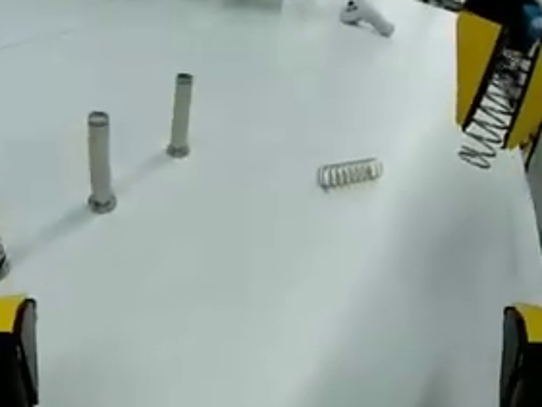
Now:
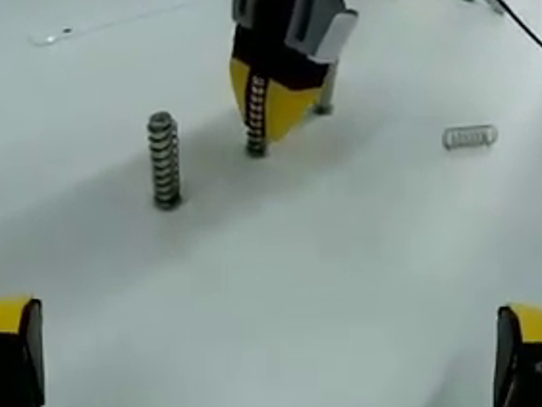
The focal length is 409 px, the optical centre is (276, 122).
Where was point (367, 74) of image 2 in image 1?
[239, 106]
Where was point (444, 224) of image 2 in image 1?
[330, 274]
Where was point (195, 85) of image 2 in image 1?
[51, 122]
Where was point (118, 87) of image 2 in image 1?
out of view
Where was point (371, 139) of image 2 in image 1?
[241, 180]
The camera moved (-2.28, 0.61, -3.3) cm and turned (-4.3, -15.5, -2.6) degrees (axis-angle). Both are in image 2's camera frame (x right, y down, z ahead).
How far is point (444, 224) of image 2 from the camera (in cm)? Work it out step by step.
Match in image 1: (330, 274)
Lens distortion: too large to triangulate
Estimated depth: about 23.3 cm
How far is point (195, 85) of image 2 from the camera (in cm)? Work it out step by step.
Match in image 1: (51, 122)
Lens distortion: too large to triangulate
Estimated depth: about 35.0 cm
